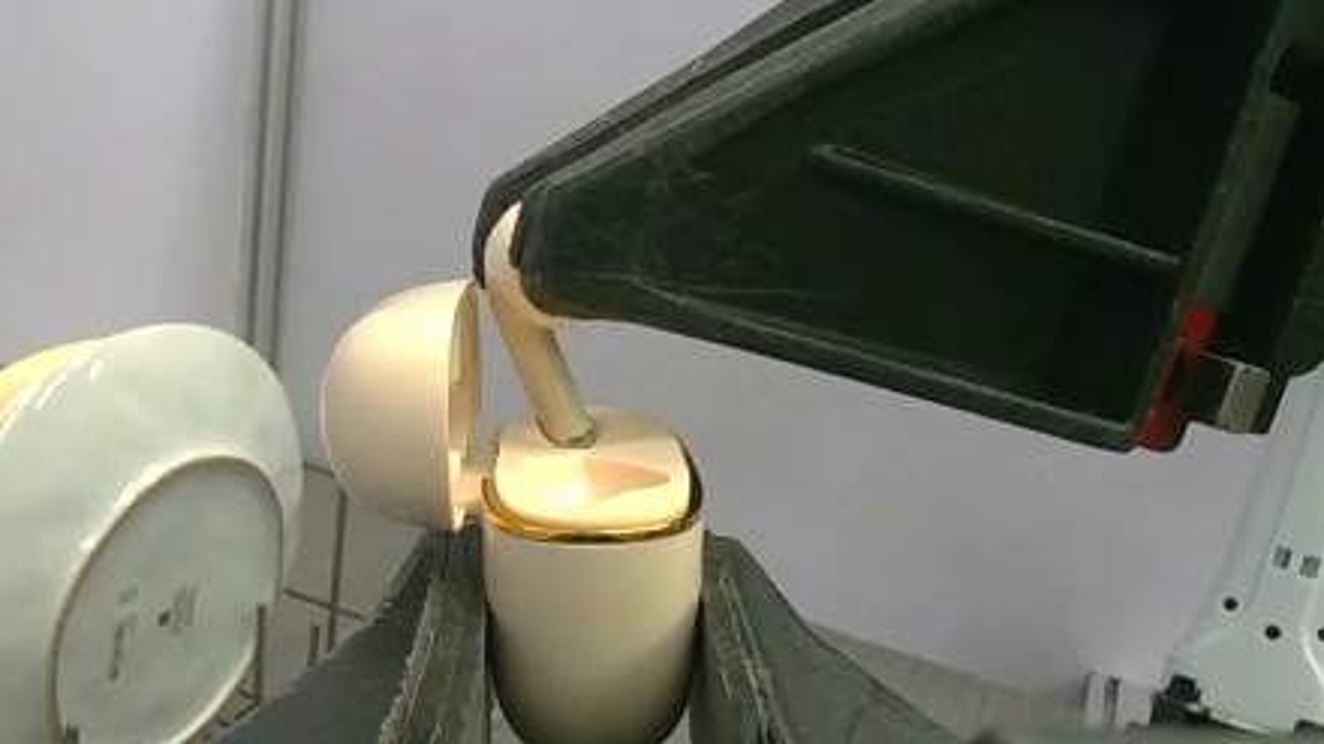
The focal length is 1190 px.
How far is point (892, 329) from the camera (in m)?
0.145
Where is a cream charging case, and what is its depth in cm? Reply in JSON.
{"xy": [597, 537], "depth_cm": 11.1}
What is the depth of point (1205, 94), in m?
0.140
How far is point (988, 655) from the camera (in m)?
0.825
